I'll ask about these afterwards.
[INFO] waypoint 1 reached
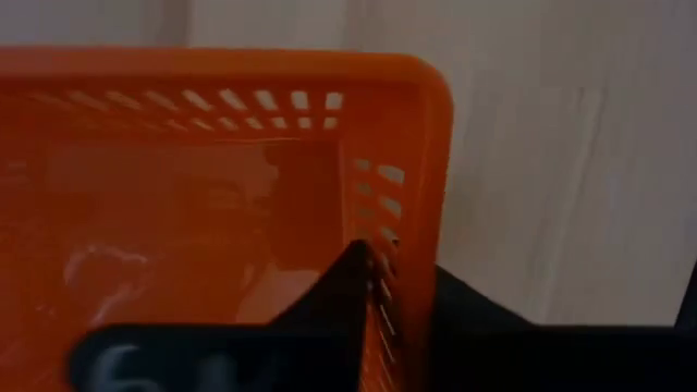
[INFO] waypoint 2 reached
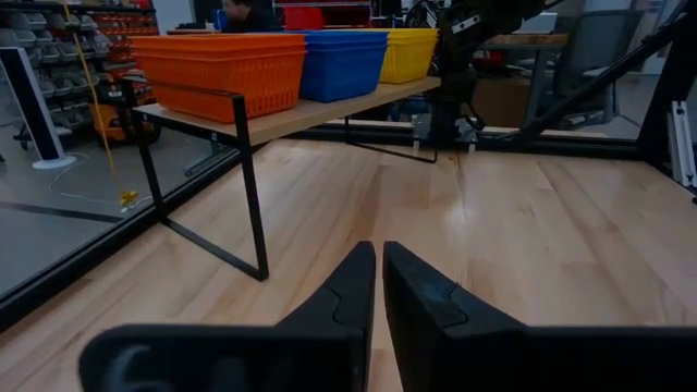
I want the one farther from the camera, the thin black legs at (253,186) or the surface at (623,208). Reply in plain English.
Depth comparison of the thin black legs at (253,186) and the surface at (623,208): the farther is the surface at (623,208).

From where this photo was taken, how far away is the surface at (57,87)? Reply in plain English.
From the look of it, the surface at (57,87) is 3.286 m from the camera.

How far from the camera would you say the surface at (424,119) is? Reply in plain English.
The surface at (424,119) sits 0.710 m from the camera.

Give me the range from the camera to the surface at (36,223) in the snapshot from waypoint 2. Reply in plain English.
Looking through the camera, the surface at (36,223) in the snapshot from waypoint 2 is about 2.111 m away.

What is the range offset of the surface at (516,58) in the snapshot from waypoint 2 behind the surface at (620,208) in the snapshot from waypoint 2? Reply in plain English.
The front-to-back separation from the surface at (620,208) in the snapshot from waypoint 2 back to the surface at (516,58) in the snapshot from waypoint 2 is 1.813 m.

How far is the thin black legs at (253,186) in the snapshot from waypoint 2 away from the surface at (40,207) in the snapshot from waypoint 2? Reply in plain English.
A straight line from the thin black legs at (253,186) in the snapshot from waypoint 2 to the surface at (40,207) in the snapshot from waypoint 2 would be 2.793 m long.

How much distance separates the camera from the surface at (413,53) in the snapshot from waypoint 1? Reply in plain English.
The camera is separated from the surface at (413,53) in the snapshot from waypoint 1 by 0.112 m.

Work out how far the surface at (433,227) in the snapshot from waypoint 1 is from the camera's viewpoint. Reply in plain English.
The distance from the camera to the surface at (433,227) in the snapshot from waypoint 1 comes out to 0.073 m.

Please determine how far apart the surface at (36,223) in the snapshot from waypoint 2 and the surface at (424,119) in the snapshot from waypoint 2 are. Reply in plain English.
From the surface at (36,223) in the snapshot from waypoint 2 to the surface at (424,119) in the snapshot from waypoint 2 it is 2.501 m.

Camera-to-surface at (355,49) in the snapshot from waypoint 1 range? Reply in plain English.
The surface at (355,49) in the snapshot from waypoint 1 is at a depth of 0.110 m.

